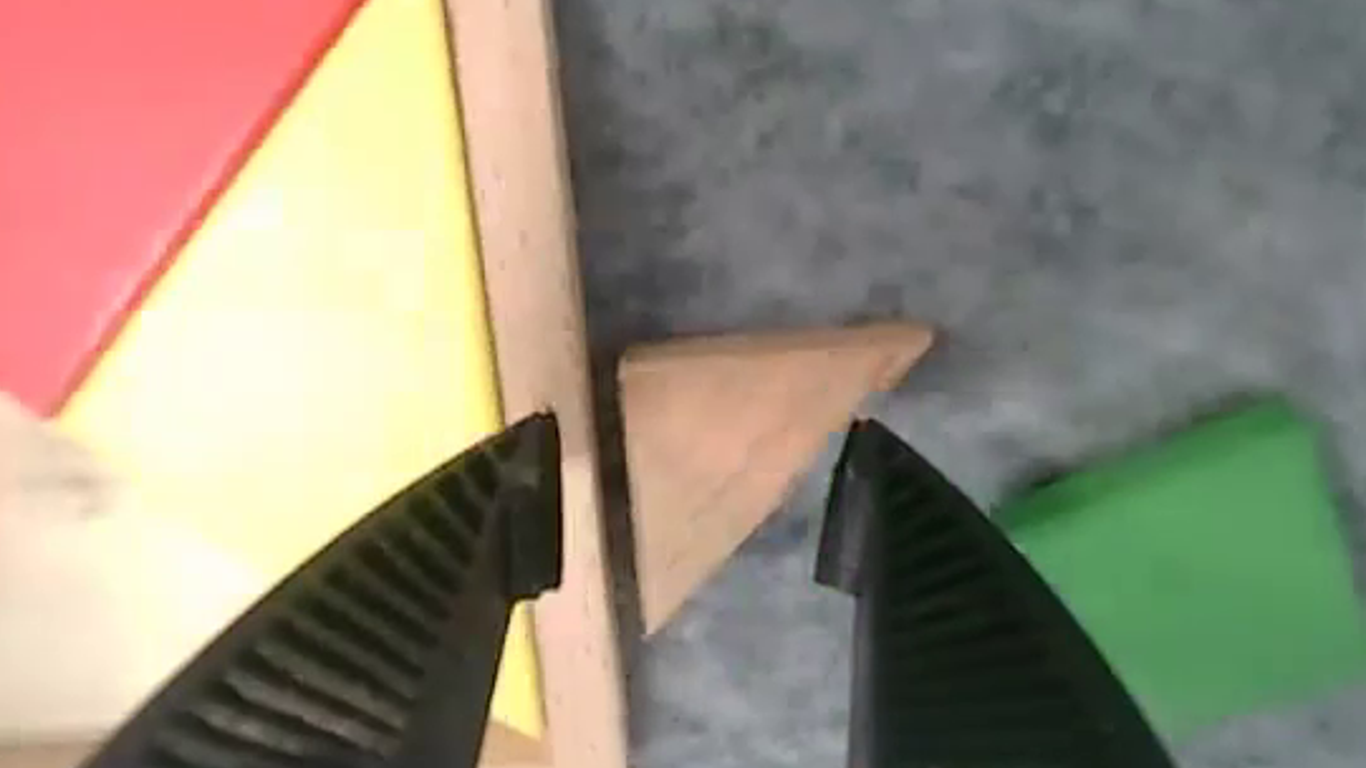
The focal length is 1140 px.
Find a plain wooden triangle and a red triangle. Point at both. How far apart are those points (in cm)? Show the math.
Plain wooden triangle: at (723, 415), depth ≈ 12.5 cm
Red triangle: at (34, 120), depth ≈ 11.4 cm
Offset in the image plane ≈ 7.6 cm
Depth offset = 12.5 - 11.4 = 1.1 cm
Total distance = √(offset in the image plane² + depth offset²) = √(7.6² + 1.1²) = 7.7 cm
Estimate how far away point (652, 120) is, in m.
0.122
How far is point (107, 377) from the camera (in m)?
0.124
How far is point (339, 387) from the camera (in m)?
0.124
